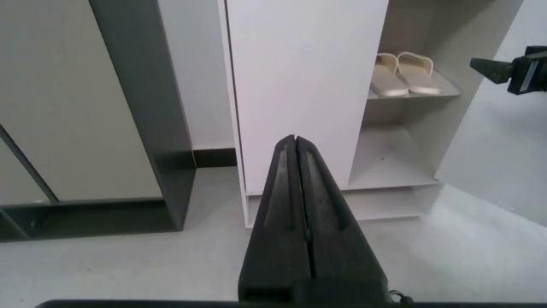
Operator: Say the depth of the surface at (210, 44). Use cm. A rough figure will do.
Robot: Around 69cm.
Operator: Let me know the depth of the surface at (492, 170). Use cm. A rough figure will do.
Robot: Close to 61cm.
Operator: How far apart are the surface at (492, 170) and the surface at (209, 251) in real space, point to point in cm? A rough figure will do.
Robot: approx 68cm
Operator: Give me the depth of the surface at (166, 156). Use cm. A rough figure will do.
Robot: Around 67cm.
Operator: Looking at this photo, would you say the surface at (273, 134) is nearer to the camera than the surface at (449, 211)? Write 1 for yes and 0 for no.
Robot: 1
